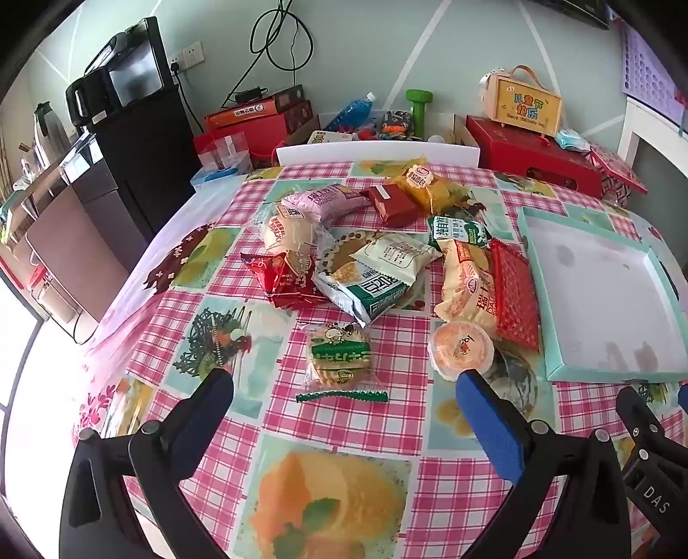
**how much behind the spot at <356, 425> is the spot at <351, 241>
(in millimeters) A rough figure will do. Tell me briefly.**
The gap is 126 millimetres.

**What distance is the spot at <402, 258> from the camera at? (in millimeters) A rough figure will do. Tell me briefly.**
Depth: 232 millimetres.

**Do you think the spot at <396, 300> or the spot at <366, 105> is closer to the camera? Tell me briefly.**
The spot at <396, 300>, I think.

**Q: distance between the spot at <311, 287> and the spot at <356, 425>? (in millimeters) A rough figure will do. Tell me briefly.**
Straight line: 125 millimetres.

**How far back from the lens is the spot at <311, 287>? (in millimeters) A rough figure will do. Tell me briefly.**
Approximately 238 millimetres.

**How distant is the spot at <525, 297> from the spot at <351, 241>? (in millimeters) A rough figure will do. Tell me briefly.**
About 202 millimetres, straight-line.

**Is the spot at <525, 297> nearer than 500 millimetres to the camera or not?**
Yes.

